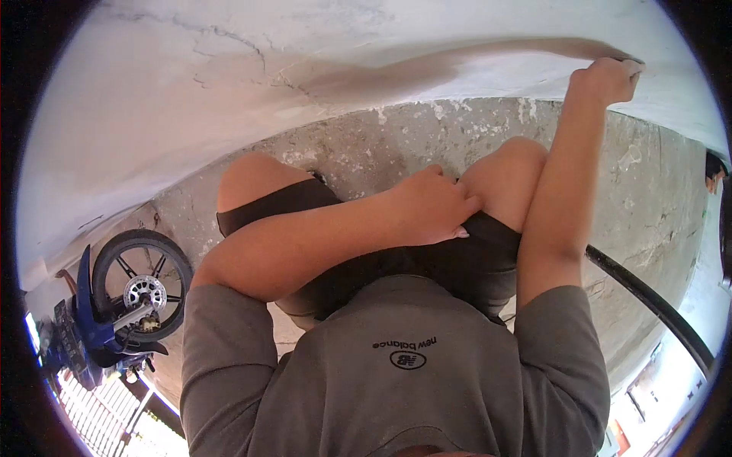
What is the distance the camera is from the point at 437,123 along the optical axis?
1.964 ft

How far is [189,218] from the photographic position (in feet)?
2.244

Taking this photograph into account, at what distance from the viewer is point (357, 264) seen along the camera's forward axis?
422 millimetres

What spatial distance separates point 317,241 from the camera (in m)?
0.226

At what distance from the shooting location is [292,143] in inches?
24.00

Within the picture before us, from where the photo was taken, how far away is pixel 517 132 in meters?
0.601

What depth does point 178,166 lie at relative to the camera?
1.780 feet

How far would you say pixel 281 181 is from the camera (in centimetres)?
26.6
